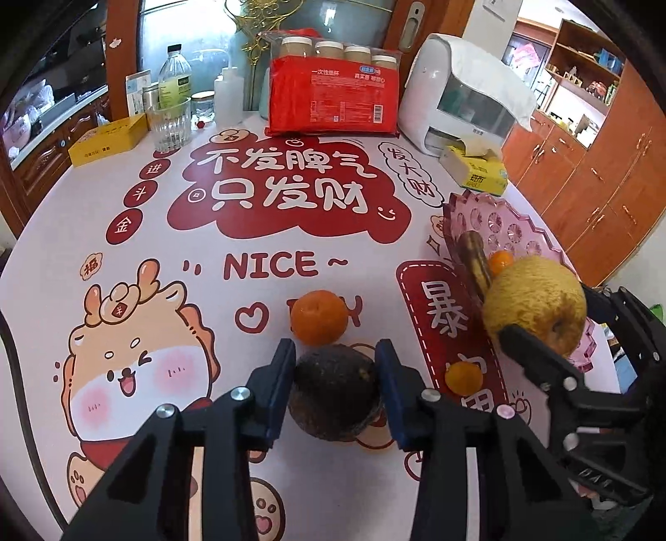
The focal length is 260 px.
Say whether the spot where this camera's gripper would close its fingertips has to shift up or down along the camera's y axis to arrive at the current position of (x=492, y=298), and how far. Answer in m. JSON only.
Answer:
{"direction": "up", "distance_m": 0.026}

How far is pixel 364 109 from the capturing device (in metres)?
0.420

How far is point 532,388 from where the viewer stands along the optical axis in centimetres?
21.6

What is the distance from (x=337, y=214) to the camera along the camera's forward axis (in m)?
0.309

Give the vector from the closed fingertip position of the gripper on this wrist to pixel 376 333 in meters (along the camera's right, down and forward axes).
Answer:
(0.041, 0.012, 0.095)

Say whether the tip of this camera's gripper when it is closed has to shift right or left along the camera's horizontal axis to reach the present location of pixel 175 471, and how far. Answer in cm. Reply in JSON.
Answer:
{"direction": "left", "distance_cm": 4.2}

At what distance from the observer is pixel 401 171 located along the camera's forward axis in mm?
415

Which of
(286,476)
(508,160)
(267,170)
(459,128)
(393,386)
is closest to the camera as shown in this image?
(393,386)

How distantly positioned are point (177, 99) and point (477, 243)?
0.573 meters

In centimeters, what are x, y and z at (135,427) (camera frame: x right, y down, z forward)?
(-15.4, 11.4, 13.2)

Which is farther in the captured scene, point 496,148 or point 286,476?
point 496,148

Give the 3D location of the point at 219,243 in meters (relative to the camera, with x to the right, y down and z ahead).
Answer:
(-0.117, -0.041, 0.250)

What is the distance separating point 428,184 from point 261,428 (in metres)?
0.452

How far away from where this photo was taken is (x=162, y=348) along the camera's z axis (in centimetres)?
17.6

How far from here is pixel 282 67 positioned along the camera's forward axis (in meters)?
0.315

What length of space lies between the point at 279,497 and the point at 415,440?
0.141 meters

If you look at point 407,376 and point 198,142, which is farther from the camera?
point 198,142

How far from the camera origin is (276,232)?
27.3 cm

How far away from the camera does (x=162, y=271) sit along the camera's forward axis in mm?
216

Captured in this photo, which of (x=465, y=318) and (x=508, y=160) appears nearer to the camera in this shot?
(x=465, y=318)

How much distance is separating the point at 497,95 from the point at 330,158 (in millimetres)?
384

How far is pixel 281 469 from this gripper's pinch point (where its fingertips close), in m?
0.107

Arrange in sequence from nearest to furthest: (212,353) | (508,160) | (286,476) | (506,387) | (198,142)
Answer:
(286,476) → (212,353) → (506,387) → (198,142) → (508,160)

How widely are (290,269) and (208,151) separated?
285mm

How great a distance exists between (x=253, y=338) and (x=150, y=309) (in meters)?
0.104

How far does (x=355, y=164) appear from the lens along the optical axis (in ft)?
1.302

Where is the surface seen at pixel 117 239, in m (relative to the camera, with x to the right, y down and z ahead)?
(-0.257, -0.051, 0.224)
